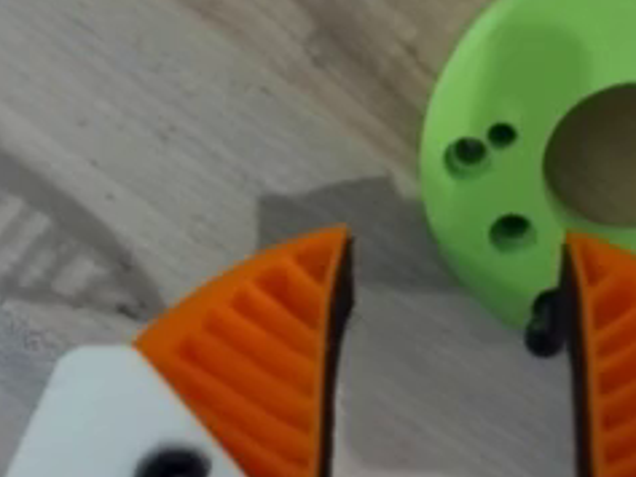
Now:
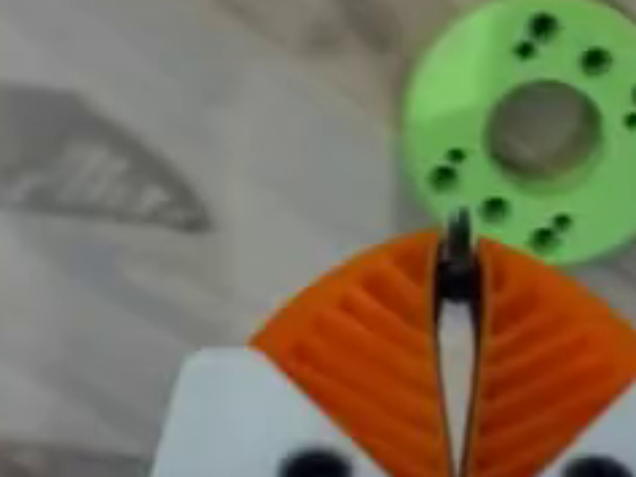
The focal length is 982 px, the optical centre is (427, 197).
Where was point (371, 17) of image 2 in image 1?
[400, 22]
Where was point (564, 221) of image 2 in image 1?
out of view
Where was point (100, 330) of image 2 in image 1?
[18, 447]
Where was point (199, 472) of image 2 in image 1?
on the gripper
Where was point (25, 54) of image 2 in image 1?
out of view
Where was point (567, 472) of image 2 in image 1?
on the gripper
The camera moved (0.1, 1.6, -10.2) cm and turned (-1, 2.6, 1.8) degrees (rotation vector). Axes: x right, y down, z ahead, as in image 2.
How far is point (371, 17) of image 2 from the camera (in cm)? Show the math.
Same point in image 1: (400, 22)
Lens distortion: small
Corrected for the turn = (400, 22) rotated by (1, -2.6, -1.8) degrees = (349, 5)
Shift in x = 349 - 371 = -22 px
Pixels from centre = 349 - 427 = -78 px
Depth = (focal length * move right - pixels from centre * move ahead) / shift = (982 * 0.1 - (-78) * (-10.2)) / (-22) = (98.2 - 795.6) / (-22) = -697.4 / (-22) = 31.7 cm
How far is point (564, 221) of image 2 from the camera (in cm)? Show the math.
Same point in image 1: out of view, so can't triangulate
Depth by eye: about 32.0 cm
